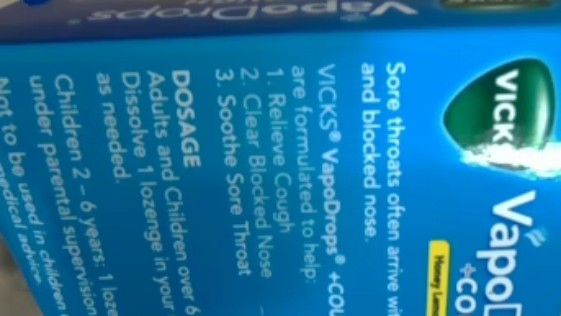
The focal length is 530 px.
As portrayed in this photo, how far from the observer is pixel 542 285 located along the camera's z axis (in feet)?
0.183

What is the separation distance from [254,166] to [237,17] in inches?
0.58

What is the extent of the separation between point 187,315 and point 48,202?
1.9 cm

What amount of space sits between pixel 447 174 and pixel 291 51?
0.76 inches

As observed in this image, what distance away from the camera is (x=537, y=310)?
0.188 feet

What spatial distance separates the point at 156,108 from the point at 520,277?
0.139 feet

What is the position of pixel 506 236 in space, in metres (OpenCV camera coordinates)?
(0.024, 0.008, 0.054)

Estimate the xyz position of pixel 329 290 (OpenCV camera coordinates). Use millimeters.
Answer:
(6, 15, 59)

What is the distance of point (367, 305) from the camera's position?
59 mm

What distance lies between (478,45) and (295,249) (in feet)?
0.092

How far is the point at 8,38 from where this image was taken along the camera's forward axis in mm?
54

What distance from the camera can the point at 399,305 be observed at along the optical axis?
0.059 metres

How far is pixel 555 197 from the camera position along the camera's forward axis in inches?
2.03

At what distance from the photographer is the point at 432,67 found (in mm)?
48

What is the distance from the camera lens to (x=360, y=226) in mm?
55

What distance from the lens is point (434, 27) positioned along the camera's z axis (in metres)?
0.047

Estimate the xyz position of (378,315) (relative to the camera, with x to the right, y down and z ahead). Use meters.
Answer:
(0.011, 0.018, 0.060)
